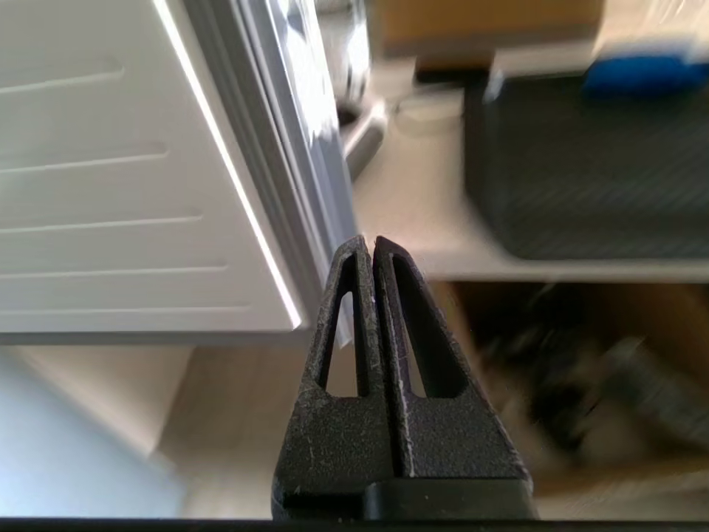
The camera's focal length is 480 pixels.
the spot at pixel (345, 66) range from camera = 623 mm
the spot at pixel (340, 42) range from camera = 611 mm
the spot at pixel (55, 284) range from camera = 432 mm
the spot at pixel (135, 324) range from camera = 478 mm
the spot at pixel (222, 170) range from camera = 318 mm
the spot at pixel (288, 170) range from camera = 320 mm
